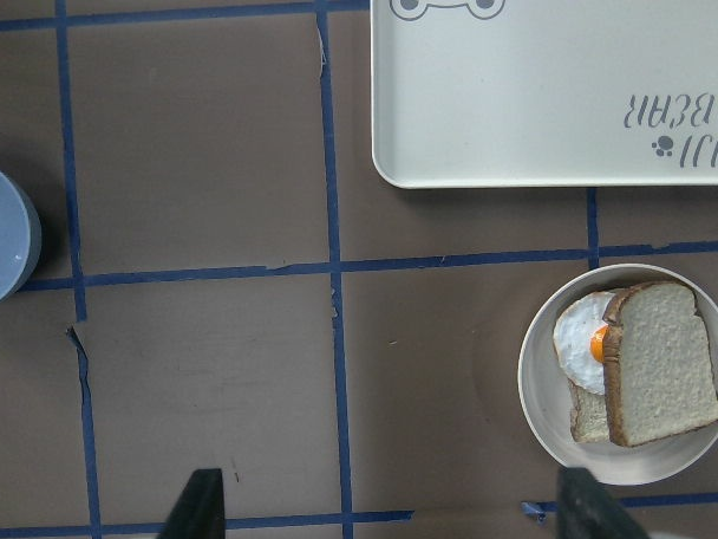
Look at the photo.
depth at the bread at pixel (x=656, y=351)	478 mm
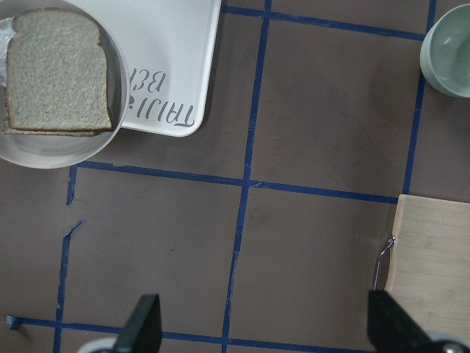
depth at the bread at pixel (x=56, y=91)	366 mm
